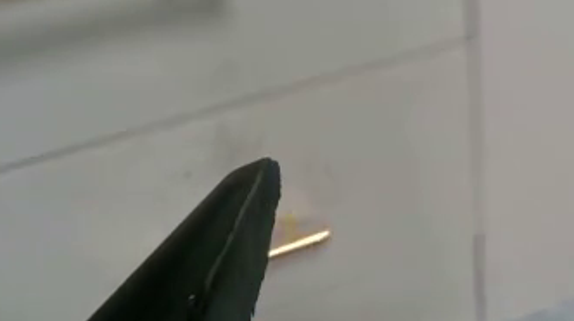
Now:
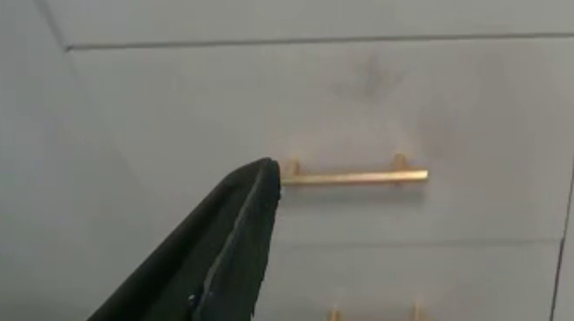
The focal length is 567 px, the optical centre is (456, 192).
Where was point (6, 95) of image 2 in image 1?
out of view
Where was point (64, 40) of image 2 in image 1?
out of view
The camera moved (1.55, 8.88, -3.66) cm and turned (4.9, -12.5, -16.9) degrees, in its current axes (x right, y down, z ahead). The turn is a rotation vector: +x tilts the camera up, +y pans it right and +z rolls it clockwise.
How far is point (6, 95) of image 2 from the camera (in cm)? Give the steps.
Match in image 1: out of view, so can't triangulate
Depth by eye ≈ 50.3 cm
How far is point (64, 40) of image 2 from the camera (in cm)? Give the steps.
Match in image 1: out of view, so can't triangulate
Depth by eye ≈ 46.8 cm
